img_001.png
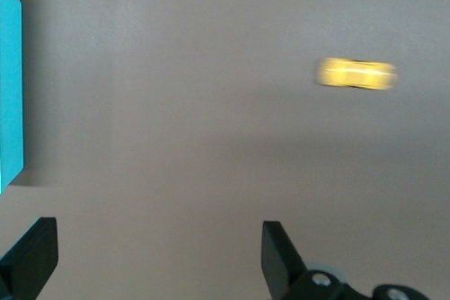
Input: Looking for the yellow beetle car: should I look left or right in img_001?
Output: right
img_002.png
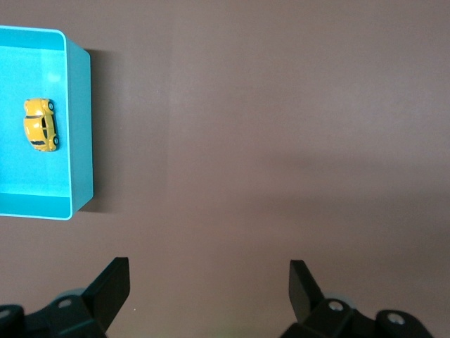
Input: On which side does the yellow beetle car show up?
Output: left
